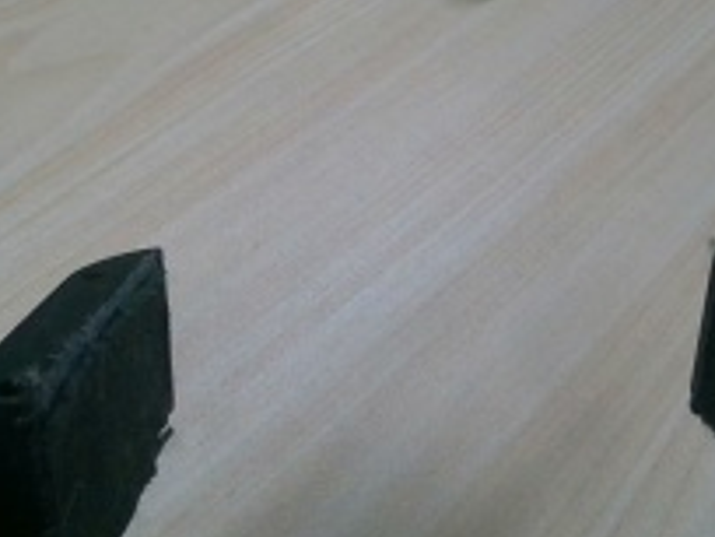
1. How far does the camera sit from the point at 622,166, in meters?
The depth is 0.180m.
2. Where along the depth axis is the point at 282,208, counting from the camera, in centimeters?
I'd estimate 16.7cm.
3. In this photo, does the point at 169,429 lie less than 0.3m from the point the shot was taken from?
yes
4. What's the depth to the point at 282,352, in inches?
Looks like 5.8in.
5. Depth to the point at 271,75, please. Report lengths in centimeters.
18.9cm.
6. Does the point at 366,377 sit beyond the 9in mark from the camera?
no
